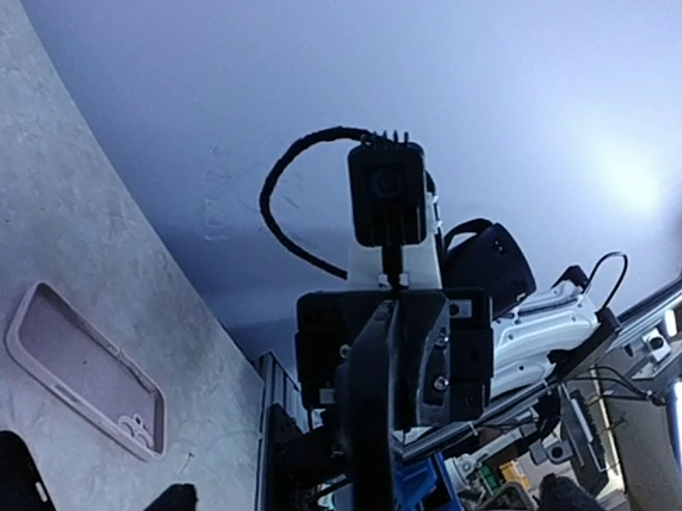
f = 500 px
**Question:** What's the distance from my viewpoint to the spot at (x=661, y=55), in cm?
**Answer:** 62.1 cm

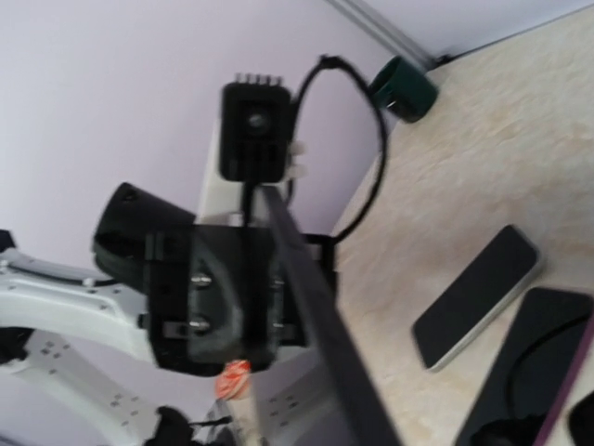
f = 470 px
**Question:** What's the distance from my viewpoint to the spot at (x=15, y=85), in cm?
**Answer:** 69.7 cm

